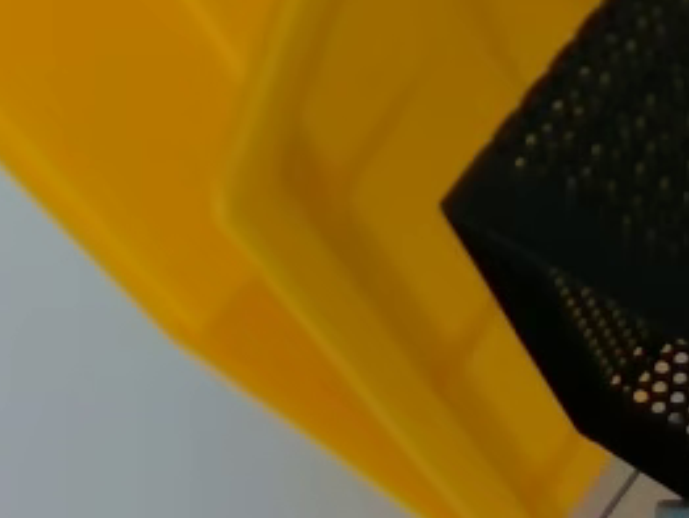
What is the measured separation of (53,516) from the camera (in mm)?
491

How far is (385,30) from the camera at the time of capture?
247 mm

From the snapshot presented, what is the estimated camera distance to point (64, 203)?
39.1 cm

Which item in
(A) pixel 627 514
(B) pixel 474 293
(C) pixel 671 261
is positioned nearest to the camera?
(C) pixel 671 261

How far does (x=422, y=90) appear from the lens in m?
0.262

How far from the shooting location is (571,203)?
0.186 metres

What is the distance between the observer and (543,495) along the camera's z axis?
1.147ft

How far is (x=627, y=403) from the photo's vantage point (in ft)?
0.812

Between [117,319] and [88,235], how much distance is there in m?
0.120

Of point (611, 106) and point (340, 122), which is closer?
point (611, 106)

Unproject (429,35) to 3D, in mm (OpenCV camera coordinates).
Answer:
(14, -36, 258)

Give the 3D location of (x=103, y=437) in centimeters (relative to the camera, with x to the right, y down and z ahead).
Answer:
(-7.5, 5.5, 49.9)

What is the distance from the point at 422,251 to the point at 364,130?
0.034 metres

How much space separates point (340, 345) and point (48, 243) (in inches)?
11.61

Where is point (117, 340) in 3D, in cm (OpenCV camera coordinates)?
(-7.3, 2.6, 51.5)

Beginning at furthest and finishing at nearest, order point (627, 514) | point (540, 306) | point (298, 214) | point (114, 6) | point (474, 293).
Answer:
1. point (627, 514)
2. point (114, 6)
3. point (474, 293)
4. point (298, 214)
5. point (540, 306)

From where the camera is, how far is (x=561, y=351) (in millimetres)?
233

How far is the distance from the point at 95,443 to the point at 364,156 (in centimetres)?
26.5

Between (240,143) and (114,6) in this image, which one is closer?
(240,143)

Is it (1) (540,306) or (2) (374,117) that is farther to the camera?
(2) (374,117)

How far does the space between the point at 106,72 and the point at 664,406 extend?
0.595 ft

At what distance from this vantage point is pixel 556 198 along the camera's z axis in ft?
0.613

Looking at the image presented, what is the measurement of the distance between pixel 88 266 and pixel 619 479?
19.5 cm
